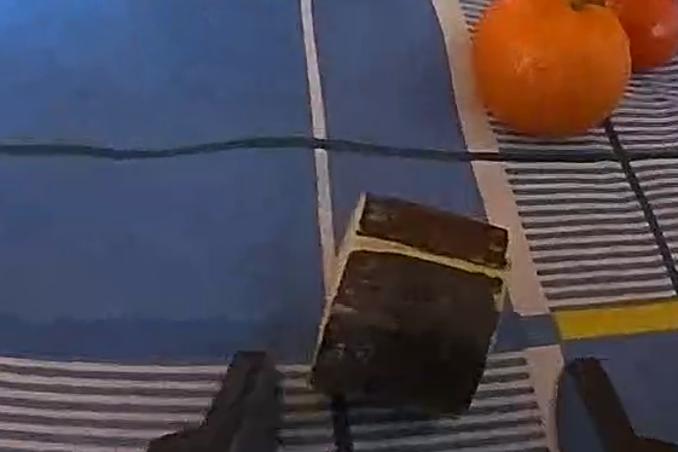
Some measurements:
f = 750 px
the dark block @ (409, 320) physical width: 2.6 centimeters
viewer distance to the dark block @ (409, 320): 11.0 centimeters
